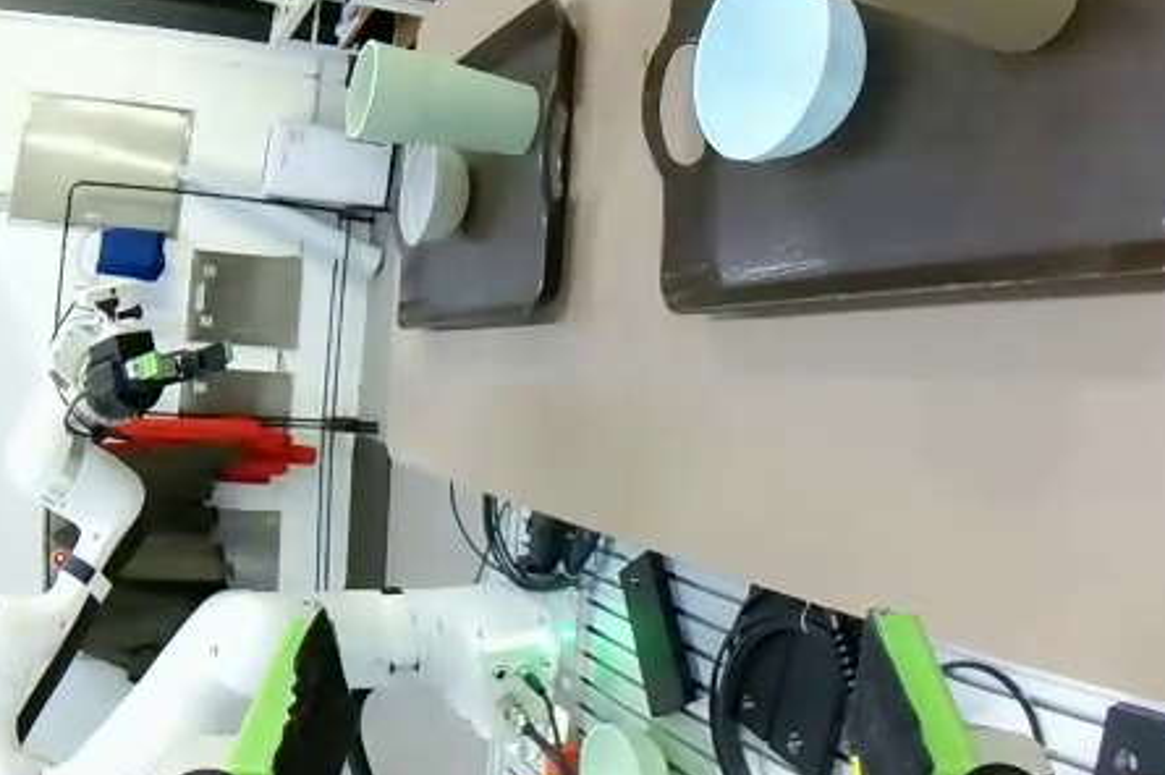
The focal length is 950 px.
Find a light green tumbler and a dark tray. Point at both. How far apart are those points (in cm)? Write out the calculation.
Light green tumbler: pixel (409, 95), depth ≈ 76.1 cm
Dark tray: pixel (1103, 153), depth ≈ 34.8 cm
Offset in the image plane ≈ 38.7 cm
Depth offset = 76.1 - 34.8 = 41.3 cm
Distance = sqrt(offset in the image plane^2 + depth offset^2) = sqrt(38.7^2 + 41.3^2) = 56.6 cm
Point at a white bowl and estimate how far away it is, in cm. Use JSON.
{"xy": [781, 43], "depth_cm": 45.6}
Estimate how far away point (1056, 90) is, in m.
0.368
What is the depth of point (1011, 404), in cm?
39.1
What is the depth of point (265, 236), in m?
4.287
